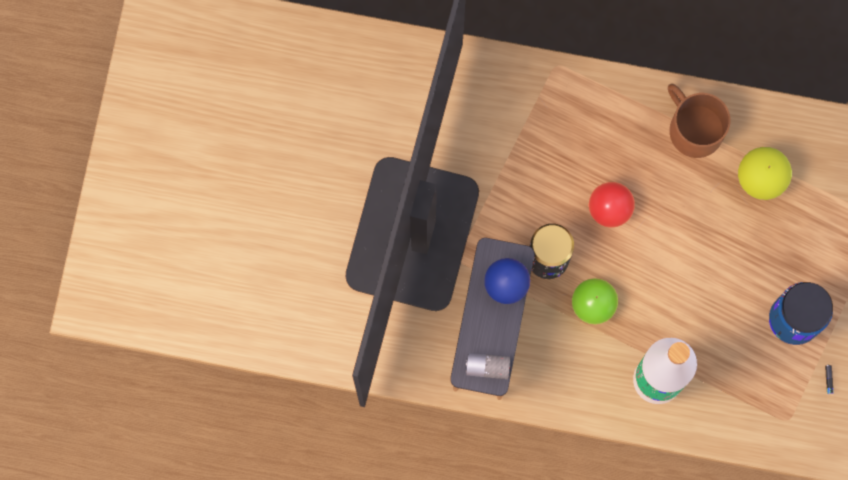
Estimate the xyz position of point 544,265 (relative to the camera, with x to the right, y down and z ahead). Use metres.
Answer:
(0.181, 0.038, 3.368)

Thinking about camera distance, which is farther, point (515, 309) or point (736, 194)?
point (736, 194)

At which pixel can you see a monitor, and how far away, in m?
(417, 223), 3.253 m

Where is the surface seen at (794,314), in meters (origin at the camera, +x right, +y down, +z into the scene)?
(0.554, 0.111, 3.346)

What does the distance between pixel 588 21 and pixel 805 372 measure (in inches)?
36.83

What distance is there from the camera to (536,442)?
421.3 centimetres

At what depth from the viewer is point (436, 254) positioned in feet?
11.411

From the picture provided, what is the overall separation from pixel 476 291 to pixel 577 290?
0.722 ft

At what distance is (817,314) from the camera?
10.976 ft

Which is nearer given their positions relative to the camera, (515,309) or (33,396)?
(515,309)

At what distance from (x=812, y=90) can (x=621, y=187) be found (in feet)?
3.114

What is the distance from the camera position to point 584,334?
3.464 metres

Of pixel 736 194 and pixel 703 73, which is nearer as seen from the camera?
pixel 736 194

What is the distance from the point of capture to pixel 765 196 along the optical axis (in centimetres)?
345.4

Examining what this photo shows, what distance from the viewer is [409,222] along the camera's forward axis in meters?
3.265

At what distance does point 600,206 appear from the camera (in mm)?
3436

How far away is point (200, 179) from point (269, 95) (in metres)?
0.173

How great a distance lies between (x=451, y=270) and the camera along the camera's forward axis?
11.396 feet
